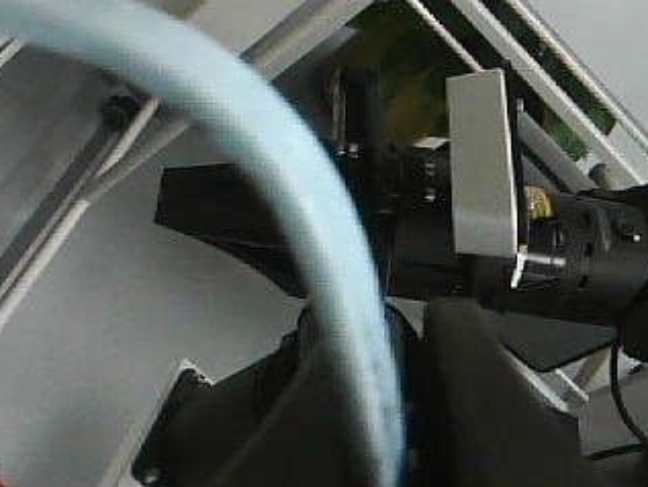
Q1. Please tell me the depth of pixel <289, 473> as seen from the camera.
[A] 0.083 m
[B] 0.122 m
[C] 0.179 m
[D] 0.057 m
A1. [A] 0.083 m

Q2. From the camera, how far is pixel <78, 17>?
[A] 0.140 m
[B] 0.080 m
A2. [B] 0.080 m

Q3. i need the depth for pixel <207, 121>
[A] 0.082 m
[B] 0.042 m
[C] 0.022 m
[D] 0.158 m
A3. [A] 0.082 m

Q4. depth from camera for pixel <418, 179>
[A] 0.418 m
[B] 0.773 m
A4. [A] 0.418 m

Q5. What is the depth value of pixel <579, 287>?
[A] 0.631 m
[B] 1.330 m
[C] 0.916 m
[D] 0.435 m
A5. [D] 0.435 m

Q6. Say the depth of pixel <409, 273>.
[A] 0.420 m
[B] 0.862 m
A6. [A] 0.420 m

